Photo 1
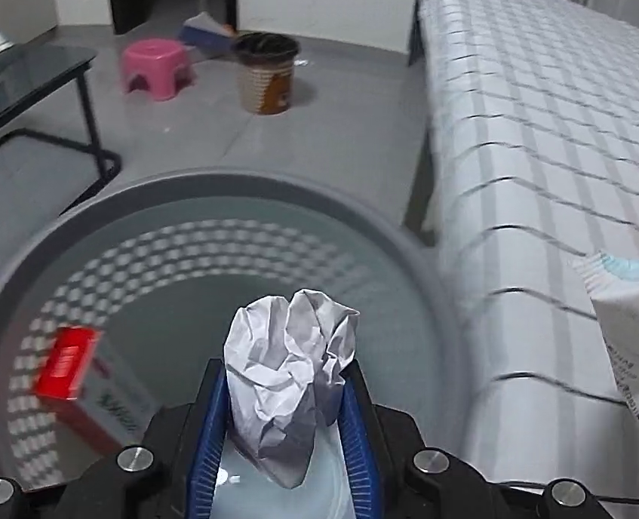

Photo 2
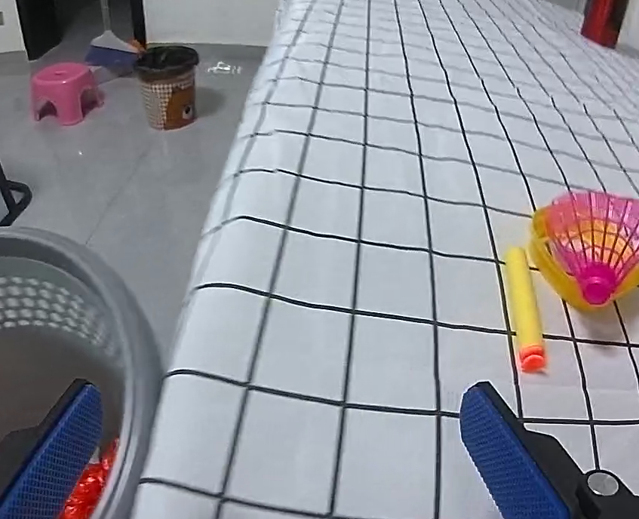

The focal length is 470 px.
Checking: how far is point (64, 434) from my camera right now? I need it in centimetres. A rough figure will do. 8 centimeters
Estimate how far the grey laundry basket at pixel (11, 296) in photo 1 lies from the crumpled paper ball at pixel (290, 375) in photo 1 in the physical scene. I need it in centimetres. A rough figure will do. 21 centimeters
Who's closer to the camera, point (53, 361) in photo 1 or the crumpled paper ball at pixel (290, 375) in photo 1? the crumpled paper ball at pixel (290, 375) in photo 1
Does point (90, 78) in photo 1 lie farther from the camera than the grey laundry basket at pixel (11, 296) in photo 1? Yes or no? yes
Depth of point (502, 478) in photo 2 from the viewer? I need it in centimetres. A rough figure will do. 9 centimeters
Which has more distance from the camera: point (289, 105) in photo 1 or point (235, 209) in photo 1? point (289, 105) in photo 1
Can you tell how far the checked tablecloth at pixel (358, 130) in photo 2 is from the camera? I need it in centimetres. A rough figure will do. 32 centimeters
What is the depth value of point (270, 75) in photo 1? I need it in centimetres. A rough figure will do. 163 centimeters
